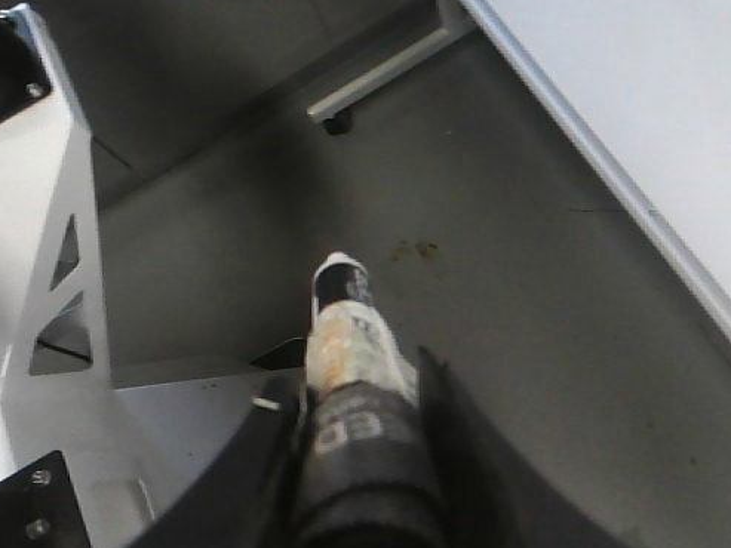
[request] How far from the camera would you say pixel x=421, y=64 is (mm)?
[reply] 1259 millimetres
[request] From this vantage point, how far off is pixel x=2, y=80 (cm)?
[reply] 45.5 centimetres
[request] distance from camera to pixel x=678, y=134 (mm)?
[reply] 408 millimetres
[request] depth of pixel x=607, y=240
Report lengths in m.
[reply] 1.101 metres
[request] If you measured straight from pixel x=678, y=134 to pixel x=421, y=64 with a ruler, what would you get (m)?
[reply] 0.901 metres
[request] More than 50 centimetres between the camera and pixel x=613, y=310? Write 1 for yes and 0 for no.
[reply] 1
